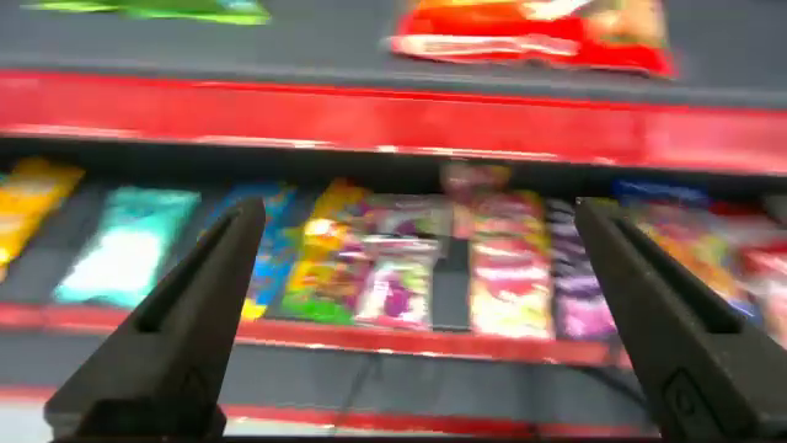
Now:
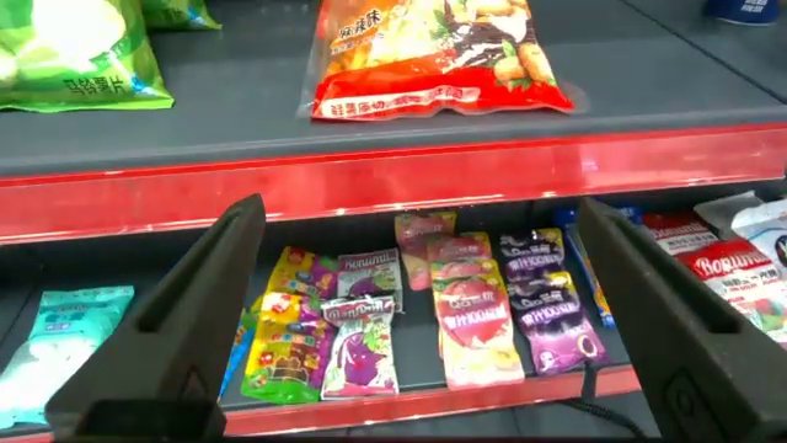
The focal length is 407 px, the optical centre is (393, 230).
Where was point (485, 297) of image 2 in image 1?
[525, 255]
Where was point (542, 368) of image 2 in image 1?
[571, 332]
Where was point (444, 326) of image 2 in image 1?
[477, 276]
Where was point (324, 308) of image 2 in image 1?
[365, 241]
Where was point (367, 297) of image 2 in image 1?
[409, 237]
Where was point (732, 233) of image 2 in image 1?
out of view
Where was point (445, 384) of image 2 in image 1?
[471, 330]
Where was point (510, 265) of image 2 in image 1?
[557, 229]
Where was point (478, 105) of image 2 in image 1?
[569, 59]
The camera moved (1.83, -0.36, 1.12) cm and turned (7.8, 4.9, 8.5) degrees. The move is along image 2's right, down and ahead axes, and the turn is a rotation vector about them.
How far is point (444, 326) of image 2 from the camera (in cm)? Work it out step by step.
Match in image 1: (477, 276)
Lens distortion: small
With the camera's turn undone = (477, 276) rotated by (-7.8, -4.9, -8.5) degrees = (453, 321)
Parallax in x = 453 − 444 = 9 px, too small to triangulate
Depth by eye ≈ 60.5 cm
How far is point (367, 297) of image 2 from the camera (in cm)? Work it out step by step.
Match in image 1: (409, 237)
Lens distortion: small
With the camera's turn undone = (409, 237) rotated by (-7.8, -4.9, -8.5) degrees = (379, 293)
Parallax in x = 379 − 367 = 12 px
Pixels from centre = 379 − 393 = -14 px
Depth = (focal length × move right − pixels from centre × move ahead) / parallax = (407 × 1.83 − (-14) × 1.12) / 12 = (744.81 − (-15.68)) / 12 = 760.49 / 12 = 63.4 cm
